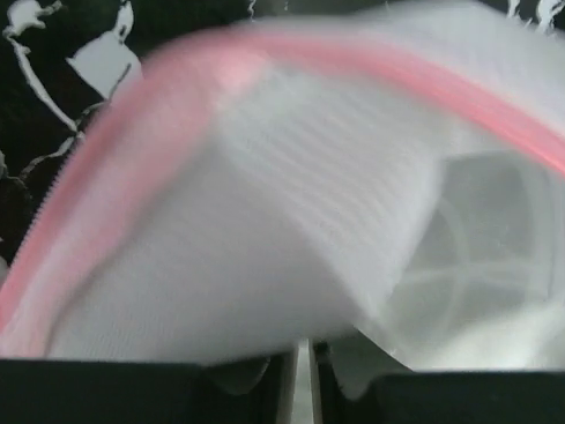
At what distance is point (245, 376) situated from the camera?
72 mm

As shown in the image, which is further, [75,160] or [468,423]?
[75,160]

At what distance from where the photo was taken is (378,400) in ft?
0.127

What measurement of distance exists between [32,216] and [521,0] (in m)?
0.182

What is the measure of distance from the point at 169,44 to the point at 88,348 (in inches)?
3.06

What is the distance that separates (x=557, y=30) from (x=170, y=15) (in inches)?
6.48

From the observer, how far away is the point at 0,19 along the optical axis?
0.095 meters

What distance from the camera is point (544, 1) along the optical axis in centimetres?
17.7

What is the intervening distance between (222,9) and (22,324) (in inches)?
3.53

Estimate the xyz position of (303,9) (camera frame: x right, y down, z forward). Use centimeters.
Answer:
(0.6, -5.6, 12.7)

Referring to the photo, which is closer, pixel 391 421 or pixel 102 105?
pixel 391 421

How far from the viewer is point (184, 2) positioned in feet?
0.366

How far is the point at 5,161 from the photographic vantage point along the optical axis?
4.01 inches

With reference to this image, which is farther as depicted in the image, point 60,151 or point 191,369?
point 60,151

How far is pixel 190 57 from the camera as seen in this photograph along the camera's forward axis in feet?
0.372

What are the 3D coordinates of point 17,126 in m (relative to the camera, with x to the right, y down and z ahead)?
(-0.058, -0.019, 0.101)

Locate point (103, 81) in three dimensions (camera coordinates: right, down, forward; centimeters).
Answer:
(-4.1, -3.0, 10.7)

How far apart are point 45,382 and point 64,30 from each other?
90 mm

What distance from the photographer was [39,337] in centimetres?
10.7

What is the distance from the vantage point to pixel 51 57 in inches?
3.98

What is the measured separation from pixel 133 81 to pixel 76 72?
0.012 m
